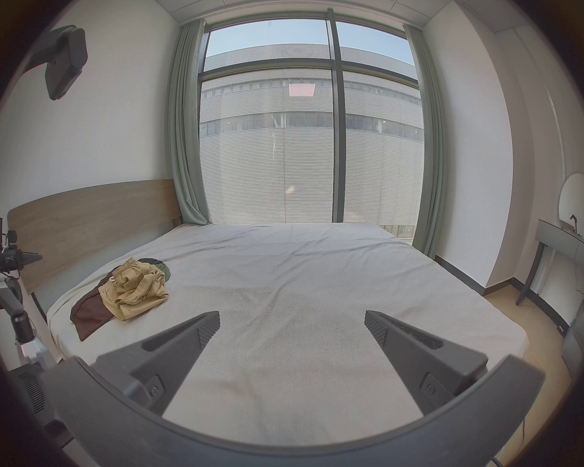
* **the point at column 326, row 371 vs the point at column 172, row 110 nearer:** The point at column 326, row 371.
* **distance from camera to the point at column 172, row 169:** 1.21 m.
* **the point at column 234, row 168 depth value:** 1.46 m.
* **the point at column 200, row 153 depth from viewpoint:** 1.39 m.
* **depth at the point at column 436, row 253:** 1.32 m.
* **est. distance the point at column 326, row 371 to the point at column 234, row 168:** 1.66 m.
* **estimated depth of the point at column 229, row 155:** 1.42 m.
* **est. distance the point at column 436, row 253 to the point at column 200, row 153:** 2.71 m.
